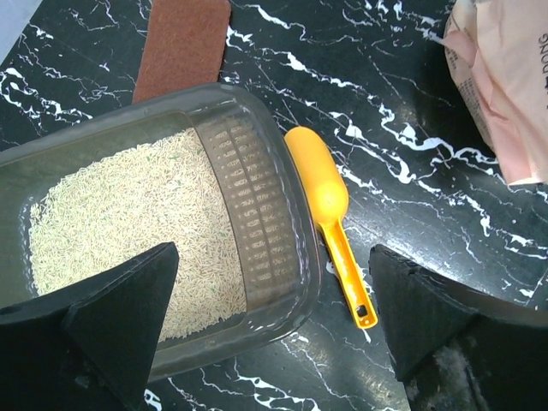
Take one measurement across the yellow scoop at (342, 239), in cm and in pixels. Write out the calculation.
Physical span ≈ 23.0 cm
Edge pixels: (302, 126), (372, 325)
Apparent span = √((372 - 302)² + (325 - 126)²) = 211 px
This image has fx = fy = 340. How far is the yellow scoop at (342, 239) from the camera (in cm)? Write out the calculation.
Distance = focal length · physical span / apparent span = 340 · 23.0 / 211 = 37.1 cm
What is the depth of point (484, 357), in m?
0.07
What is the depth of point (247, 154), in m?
0.32
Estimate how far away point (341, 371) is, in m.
0.37
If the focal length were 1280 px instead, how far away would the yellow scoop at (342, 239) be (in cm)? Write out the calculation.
Distance = focal length · physical span / apparent span = 1280 · 23.0 / 211 = 139.5 cm
